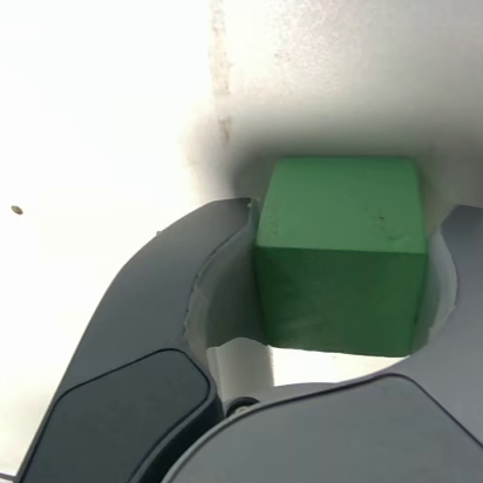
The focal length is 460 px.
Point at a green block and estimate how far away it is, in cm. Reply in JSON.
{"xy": [340, 239], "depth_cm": 10.2}
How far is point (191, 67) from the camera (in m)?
0.12
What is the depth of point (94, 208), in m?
0.17
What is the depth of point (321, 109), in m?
0.12
